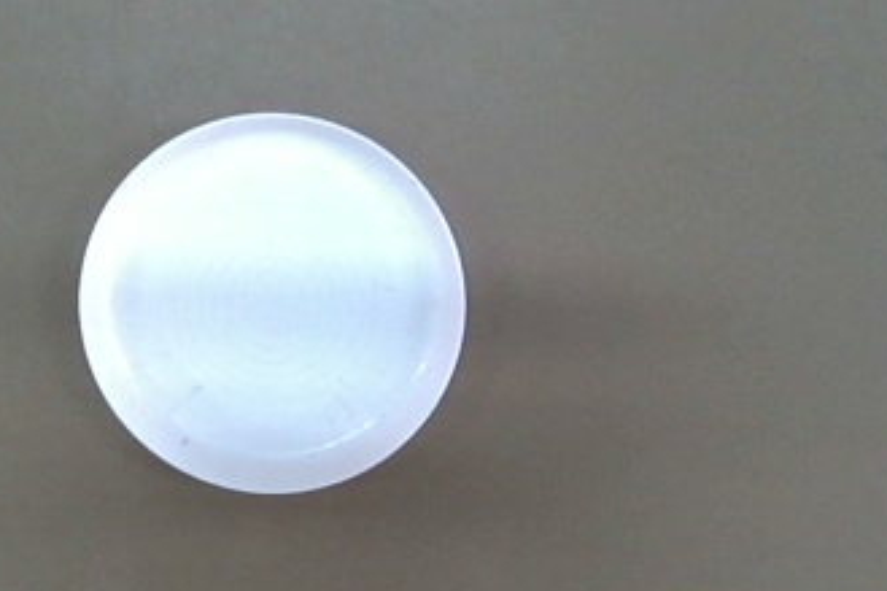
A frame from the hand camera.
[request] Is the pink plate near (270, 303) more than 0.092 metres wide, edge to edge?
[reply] yes
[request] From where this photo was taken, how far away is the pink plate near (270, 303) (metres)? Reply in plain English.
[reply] The camera sees the pink plate near (270, 303) at a depth of 0.510 metres.
